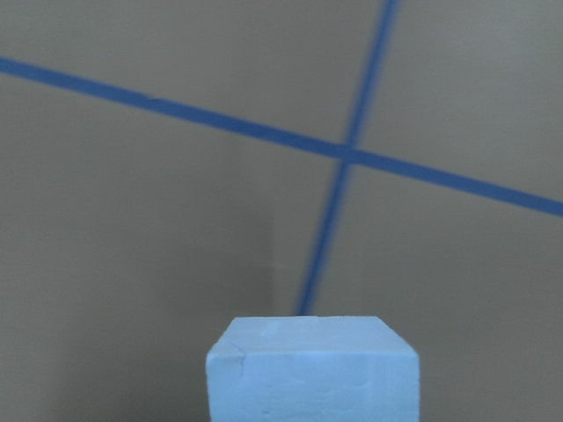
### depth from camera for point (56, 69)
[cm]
26.5 cm

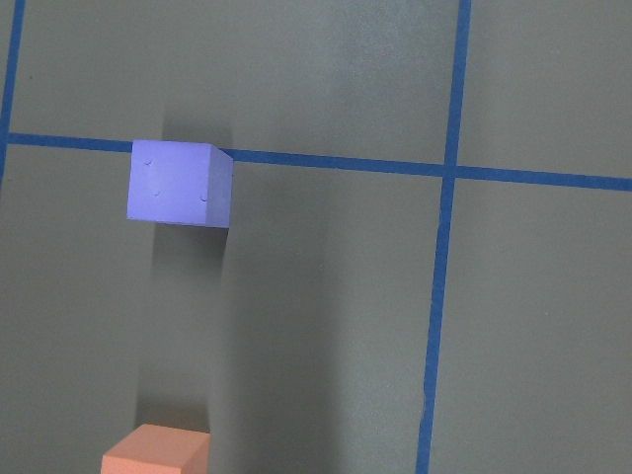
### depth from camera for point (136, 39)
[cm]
40.9 cm

